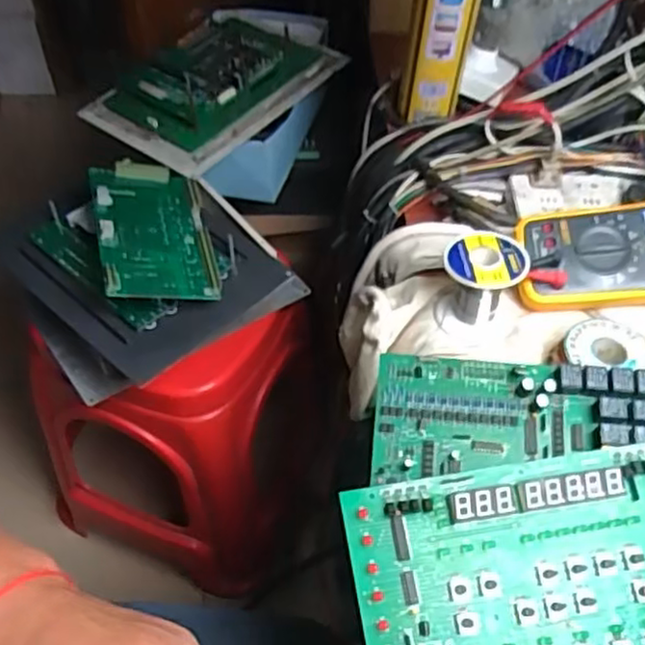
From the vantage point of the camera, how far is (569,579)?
1.313 ft

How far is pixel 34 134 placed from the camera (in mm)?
1759

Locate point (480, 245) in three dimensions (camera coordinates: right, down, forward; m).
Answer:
(0.125, -0.057, 0.561)

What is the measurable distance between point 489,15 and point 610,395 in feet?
1.60

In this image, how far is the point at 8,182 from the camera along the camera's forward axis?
1669mm

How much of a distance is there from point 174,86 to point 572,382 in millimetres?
663

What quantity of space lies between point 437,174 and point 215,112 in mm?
344

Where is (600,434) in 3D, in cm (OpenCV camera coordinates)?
(19.2, 8.0, 47.9)

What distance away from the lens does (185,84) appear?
3.034 ft

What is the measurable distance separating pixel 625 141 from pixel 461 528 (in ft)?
1.52

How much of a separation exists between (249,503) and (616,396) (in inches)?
23.65

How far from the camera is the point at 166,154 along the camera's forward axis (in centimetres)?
89.0

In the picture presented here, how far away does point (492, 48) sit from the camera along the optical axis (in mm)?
814

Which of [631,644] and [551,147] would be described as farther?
[551,147]

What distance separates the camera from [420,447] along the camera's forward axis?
19.14 inches

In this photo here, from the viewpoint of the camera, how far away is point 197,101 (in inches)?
35.91

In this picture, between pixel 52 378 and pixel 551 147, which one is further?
pixel 52 378

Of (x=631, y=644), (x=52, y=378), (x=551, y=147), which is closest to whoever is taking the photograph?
(x=631, y=644)

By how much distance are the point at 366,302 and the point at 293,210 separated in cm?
48.0

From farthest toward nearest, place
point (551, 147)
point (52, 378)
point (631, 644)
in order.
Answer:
point (52, 378), point (551, 147), point (631, 644)

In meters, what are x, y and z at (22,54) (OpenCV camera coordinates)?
(-0.720, -0.629, 1.747)

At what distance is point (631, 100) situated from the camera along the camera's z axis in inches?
28.12
